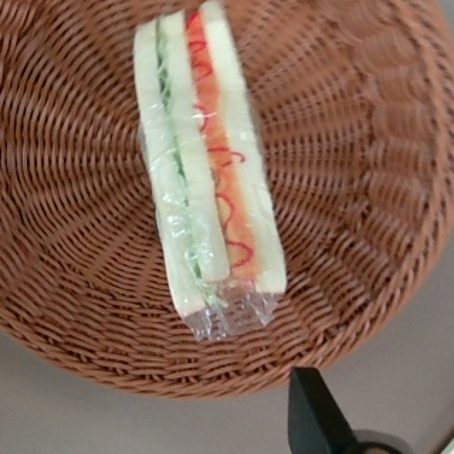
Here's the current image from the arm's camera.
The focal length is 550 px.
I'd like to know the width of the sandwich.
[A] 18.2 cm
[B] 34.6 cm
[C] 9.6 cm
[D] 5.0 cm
[D] 5.0 cm
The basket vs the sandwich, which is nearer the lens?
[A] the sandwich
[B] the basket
[A] the sandwich
